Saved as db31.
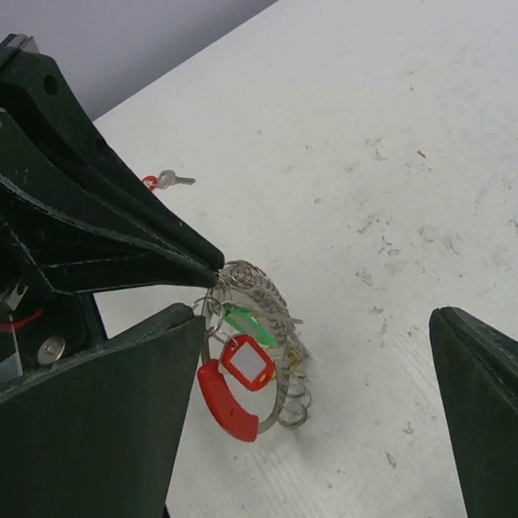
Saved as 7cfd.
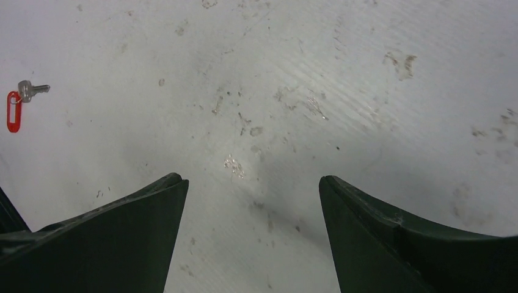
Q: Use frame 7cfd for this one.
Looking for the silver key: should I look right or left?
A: left
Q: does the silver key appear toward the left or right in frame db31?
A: left
